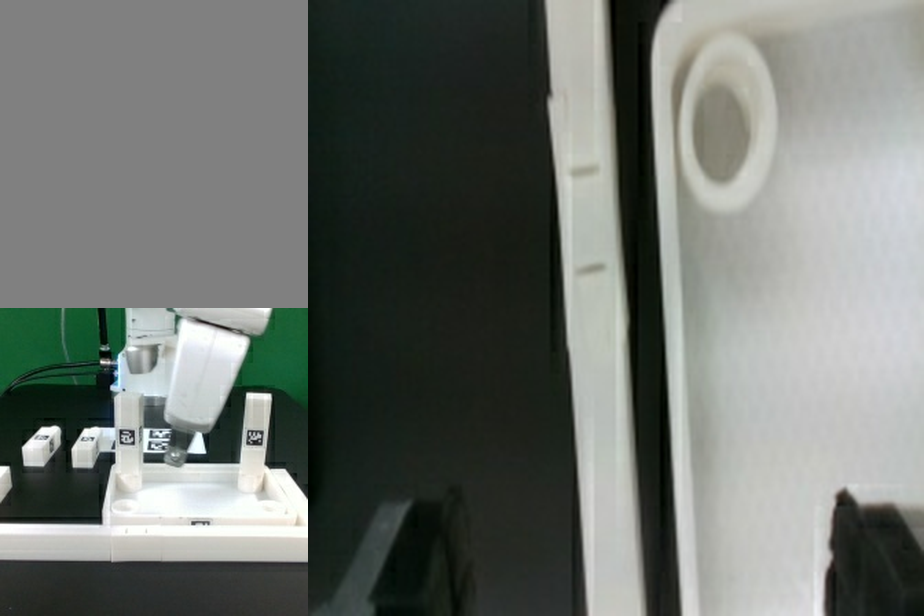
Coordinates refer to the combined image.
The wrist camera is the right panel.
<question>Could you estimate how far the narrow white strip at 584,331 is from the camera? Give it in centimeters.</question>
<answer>about 16 cm</answer>
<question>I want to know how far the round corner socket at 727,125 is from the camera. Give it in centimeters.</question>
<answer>about 18 cm</answer>
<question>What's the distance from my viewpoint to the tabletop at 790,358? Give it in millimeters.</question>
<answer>about 181 mm</answer>
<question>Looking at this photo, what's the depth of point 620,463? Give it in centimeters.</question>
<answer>about 16 cm</answer>
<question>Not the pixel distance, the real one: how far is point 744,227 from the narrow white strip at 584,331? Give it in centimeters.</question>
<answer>about 7 cm</answer>
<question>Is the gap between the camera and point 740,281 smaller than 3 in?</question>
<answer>no</answer>
